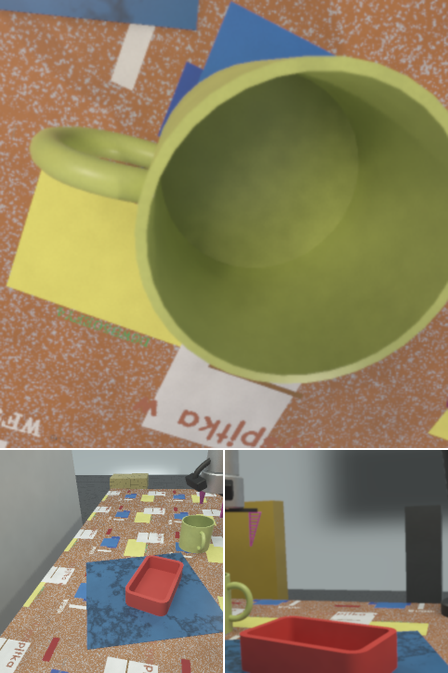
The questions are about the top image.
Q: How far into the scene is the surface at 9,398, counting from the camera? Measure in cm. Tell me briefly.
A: The distance between the lens and the surface at 9,398 is 22.6 cm.
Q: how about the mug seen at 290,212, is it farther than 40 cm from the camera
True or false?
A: False.
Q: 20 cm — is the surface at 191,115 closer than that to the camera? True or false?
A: True.
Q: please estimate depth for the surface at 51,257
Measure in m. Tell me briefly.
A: Relative to the camera, the surface at 51,257 sits at a depth of 0.204 m.
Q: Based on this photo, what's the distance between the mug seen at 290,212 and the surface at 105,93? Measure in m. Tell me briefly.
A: The distance of the mug seen at 290,212 from the surface at 105,93 is about 0.092 m.
